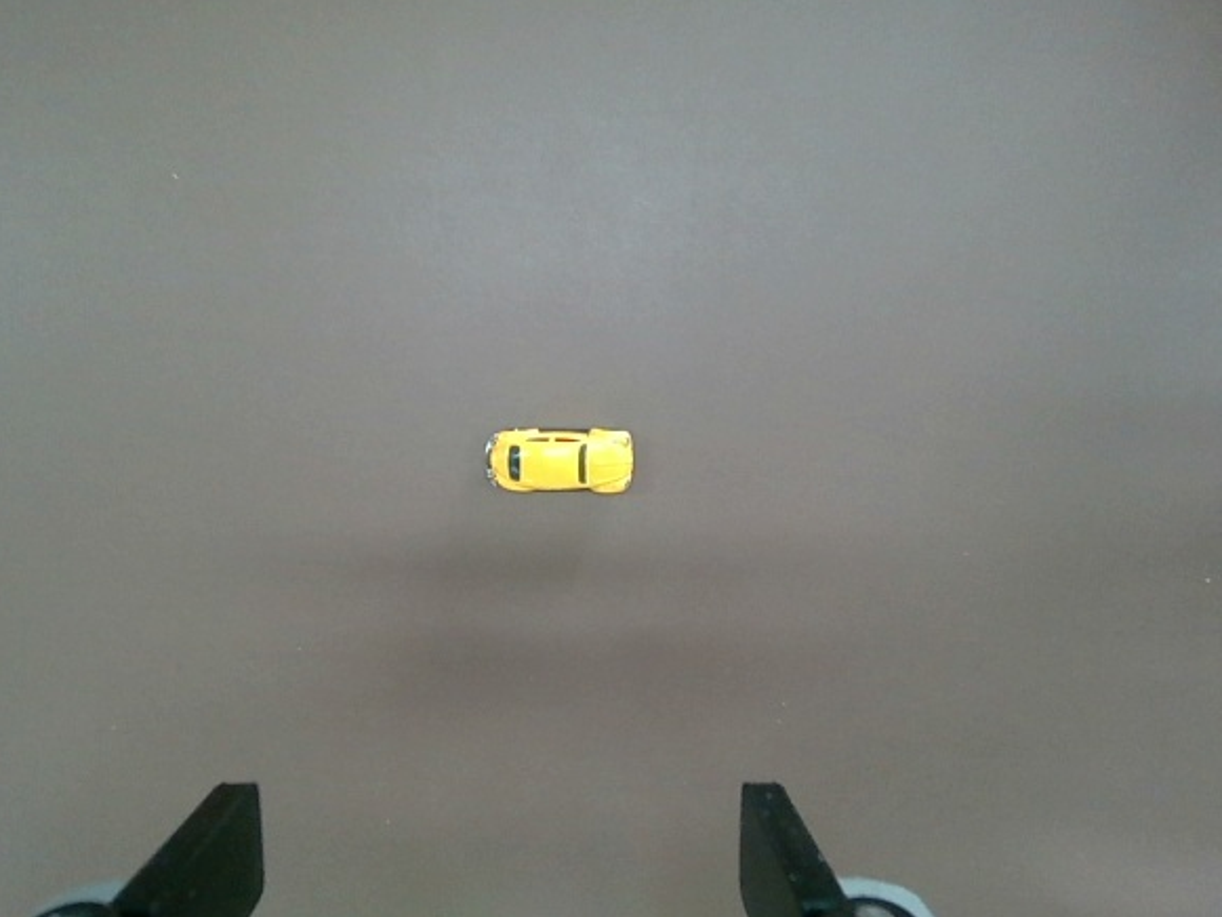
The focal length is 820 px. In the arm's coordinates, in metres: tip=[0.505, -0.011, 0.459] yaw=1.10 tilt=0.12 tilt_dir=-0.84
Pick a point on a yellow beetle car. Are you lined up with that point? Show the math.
Yellow beetle car: at (528, 459)
Spot straight below the gripper: (568, 454)
Gap right in the picture ≈ -0.029 m
Gap up in the picture ≈ -0.003 m
Picture right, in the arm's axes = (cos(yaw), sin(yaw)) = (cos(1.10), sin(1.10)) = (0.454, 0.891)
Picture up, in the arm's axes = (-sin(yaw), cos(yaw)) = (-0.891, 0.454)
Move = gap right * picture right + gap up * picture up = -0.029 * (0.454, 0.891) + (-0.003) * (-0.891, 0.454) = (-0.010, -0.027) m
New position = tip + move = (0.505, -0.011) + (-0.010, -0.027) = (0.495, -0.038) m
Distance to move = sqrt((-0.010)^2 + (-0.027)^2) = 0.029 m
Lined up (within 0.02 m)? 0.029 >= 0.02, so no
